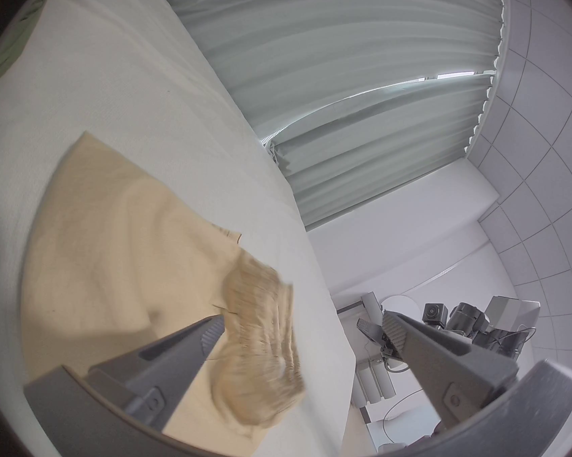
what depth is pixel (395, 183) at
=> Looks like 189.8 cm.
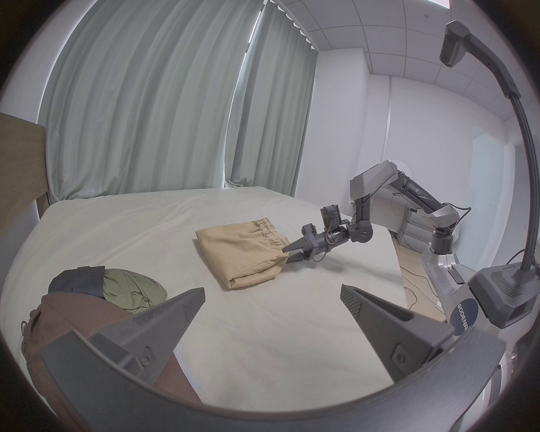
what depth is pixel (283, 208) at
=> Looks like 99.0 cm.
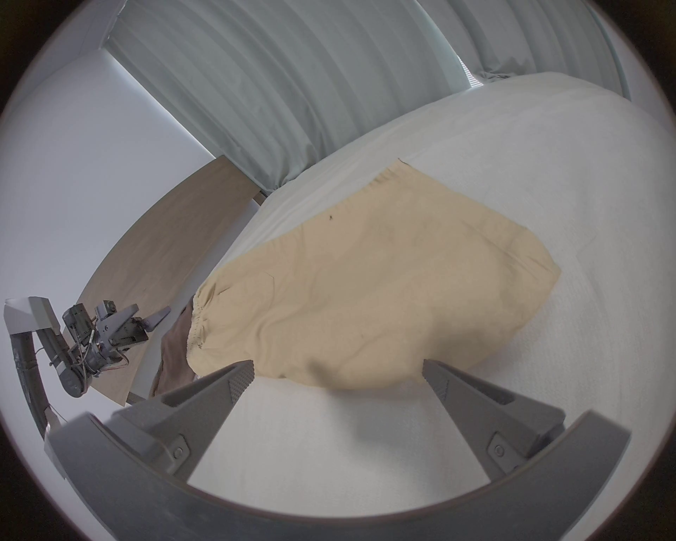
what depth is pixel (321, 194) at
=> Looks like 47.7 cm.
